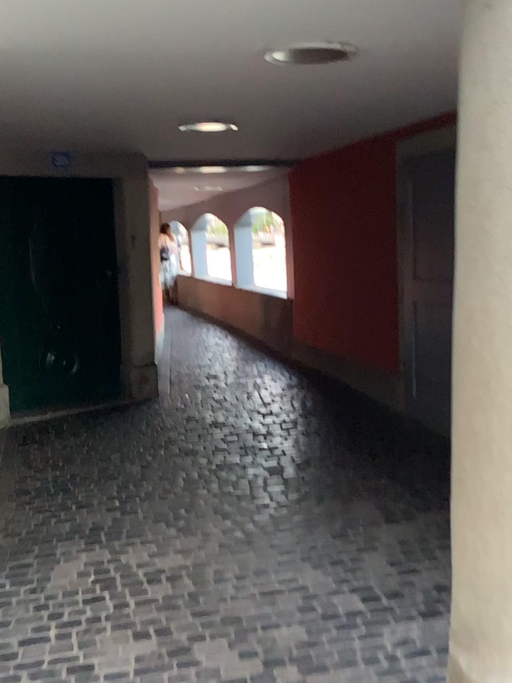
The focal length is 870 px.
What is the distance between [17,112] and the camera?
181 inches

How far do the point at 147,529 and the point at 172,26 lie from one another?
237cm

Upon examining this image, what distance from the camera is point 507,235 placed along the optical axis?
6.17 ft

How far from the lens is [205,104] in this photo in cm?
478

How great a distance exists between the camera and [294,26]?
121 inches

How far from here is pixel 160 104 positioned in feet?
15.4

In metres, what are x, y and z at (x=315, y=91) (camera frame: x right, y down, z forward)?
(0.31, -1.31, 4.55)

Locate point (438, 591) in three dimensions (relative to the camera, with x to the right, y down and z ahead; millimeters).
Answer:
(726, 994, 3423)

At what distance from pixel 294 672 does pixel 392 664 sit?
1.09ft

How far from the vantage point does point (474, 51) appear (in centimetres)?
185

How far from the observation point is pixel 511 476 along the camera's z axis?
6.34ft

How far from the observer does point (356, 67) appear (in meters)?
3.93

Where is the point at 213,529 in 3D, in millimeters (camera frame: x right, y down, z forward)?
(-205, 909, 4205)

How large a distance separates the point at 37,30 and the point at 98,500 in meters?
2.59

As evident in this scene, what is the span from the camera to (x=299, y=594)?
135 inches
